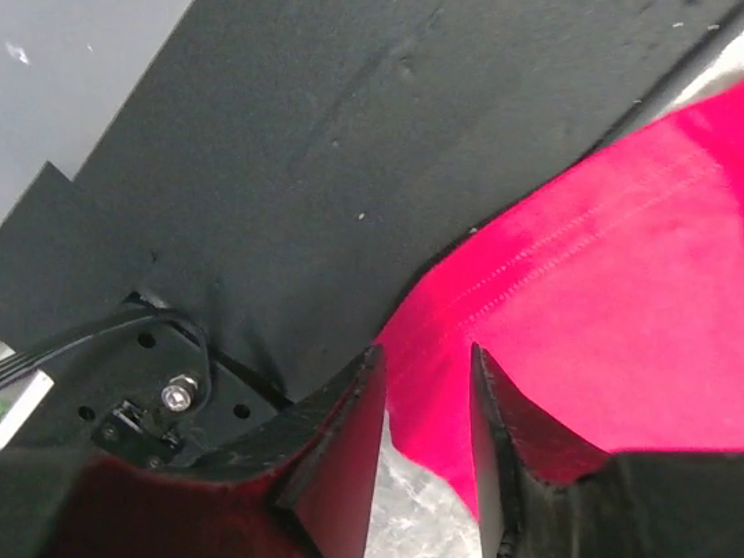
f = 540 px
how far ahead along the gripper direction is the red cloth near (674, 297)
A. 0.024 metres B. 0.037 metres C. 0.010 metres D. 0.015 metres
B.
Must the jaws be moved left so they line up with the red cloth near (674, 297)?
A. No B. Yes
A.
